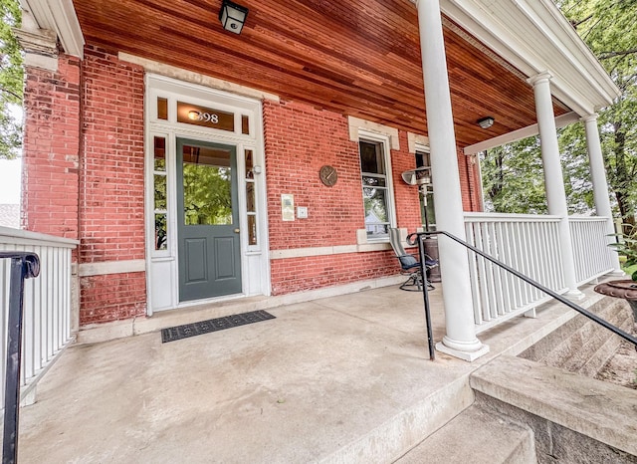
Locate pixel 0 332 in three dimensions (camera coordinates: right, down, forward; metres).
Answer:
(-1.32, 0.41, 1.10)

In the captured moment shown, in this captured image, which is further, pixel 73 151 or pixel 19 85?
pixel 19 85

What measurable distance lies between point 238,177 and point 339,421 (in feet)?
10.2

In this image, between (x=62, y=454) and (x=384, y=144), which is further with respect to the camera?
(x=384, y=144)

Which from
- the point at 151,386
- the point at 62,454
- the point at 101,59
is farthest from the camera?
the point at 101,59

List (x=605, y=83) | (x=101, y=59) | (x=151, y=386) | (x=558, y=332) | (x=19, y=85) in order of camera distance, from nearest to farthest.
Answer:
1. (x=151, y=386)
2. (x=558, y=332)
3. (x=101, y=59)
4. (x=605, y=83)
5. (x=19, y=85)

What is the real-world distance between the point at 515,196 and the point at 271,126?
11.2 m

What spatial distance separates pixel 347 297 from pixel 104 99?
366cm

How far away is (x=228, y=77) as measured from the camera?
333 centimetres

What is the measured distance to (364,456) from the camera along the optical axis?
42.4 inches

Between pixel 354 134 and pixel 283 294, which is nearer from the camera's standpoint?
pixel 283 294

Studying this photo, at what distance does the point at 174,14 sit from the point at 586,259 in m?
5.66

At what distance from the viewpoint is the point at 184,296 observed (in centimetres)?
312

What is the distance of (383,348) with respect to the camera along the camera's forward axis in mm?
1955

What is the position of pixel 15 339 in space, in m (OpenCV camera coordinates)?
(-0.95, 0.33, 0.83)

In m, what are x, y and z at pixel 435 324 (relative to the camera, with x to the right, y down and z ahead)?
(1.05, 0.83, 2.38)

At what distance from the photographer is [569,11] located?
6609mm

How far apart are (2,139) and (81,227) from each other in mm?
6646

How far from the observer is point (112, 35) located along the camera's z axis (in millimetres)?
2566

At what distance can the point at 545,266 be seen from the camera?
277 cm

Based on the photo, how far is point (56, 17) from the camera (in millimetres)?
2152

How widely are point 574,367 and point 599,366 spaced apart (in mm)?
729

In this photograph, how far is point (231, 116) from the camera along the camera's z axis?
11.9ft
